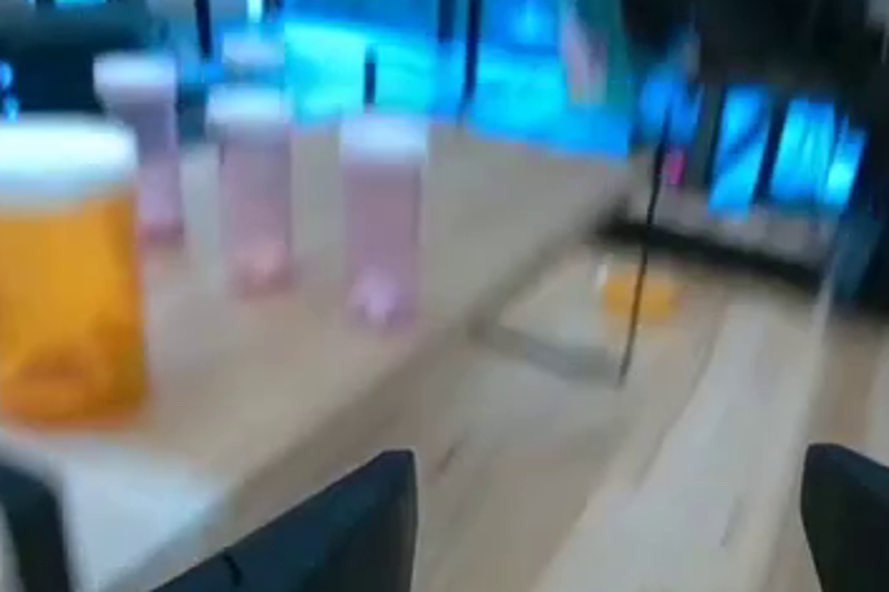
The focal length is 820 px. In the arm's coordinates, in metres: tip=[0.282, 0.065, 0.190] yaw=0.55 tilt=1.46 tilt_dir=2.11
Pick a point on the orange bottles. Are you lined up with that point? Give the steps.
Orange bottles: at (49, 260)
Going straight down, the gripper lands: below the image
Offset right in the image: about -0.117 m
Offset up in the image: about 0.079 m
Image right, in the arm's axes = (cos(yaw), sin(yaw)) = (cos(0.55), sin(0.55)) = (0.853, 0.523)
Image up, in the arm's axes = (-sin(yaw), cos(yaw)) = (-0.523, 0.853)
Move = offset right * image right + offset up * image up = -0.117 * (0.853, 0.523) + 0.079 * (-0.523, 0.853) = (-0.141, 0.006) m
Target = tip + move = (0.282, 0.065) + (-0.141, 0.006) = (0.141, 0.071) m
Distance to move = sqrt((-0.141)^2 + 0.006^2) = 0.141 m
Lined up (within 0.02 m)? 0.141 >= 0.02, so no
